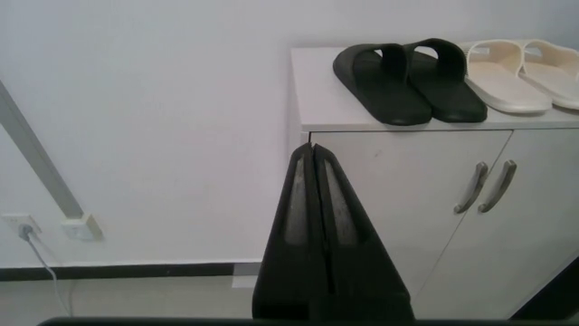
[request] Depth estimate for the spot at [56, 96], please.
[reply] about 51.4 cm
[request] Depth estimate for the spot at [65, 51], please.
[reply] about 47.2 cm
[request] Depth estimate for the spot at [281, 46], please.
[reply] about 49.0 cm
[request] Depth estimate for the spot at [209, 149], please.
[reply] about 59.7 cm
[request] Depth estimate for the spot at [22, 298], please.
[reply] about 79.3 cm
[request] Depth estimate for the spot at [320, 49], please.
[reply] about 47.1 cm
